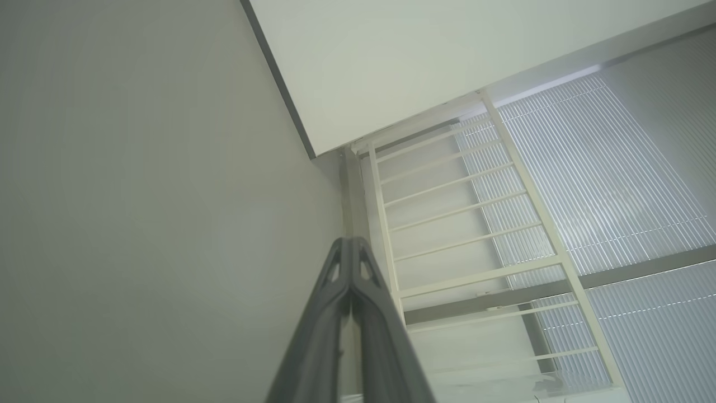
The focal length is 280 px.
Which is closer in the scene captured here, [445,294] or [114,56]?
[114,56]

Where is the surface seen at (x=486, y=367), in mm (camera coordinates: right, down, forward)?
(485, 642, 1013)

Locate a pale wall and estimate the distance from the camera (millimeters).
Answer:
(140, 195), 591 millimeters

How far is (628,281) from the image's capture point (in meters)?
0.941

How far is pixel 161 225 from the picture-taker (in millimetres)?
611

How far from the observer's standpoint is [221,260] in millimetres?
718

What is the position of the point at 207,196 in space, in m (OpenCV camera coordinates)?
(-0.411, -0.001, 0.747)

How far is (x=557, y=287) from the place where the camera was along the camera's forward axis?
3.299 ft

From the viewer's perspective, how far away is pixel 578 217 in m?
1.085

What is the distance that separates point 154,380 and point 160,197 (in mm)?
377

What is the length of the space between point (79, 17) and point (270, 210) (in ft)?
2.247

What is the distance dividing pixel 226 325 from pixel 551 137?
1.464 metres

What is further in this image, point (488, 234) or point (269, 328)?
point (488, 234)

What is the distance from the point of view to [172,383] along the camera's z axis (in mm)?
524

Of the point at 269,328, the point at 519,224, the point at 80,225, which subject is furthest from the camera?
the point at 519,224

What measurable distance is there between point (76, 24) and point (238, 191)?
536 mm

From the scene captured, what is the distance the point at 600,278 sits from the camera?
0.976 meters

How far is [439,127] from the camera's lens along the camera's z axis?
147.9 centimetres
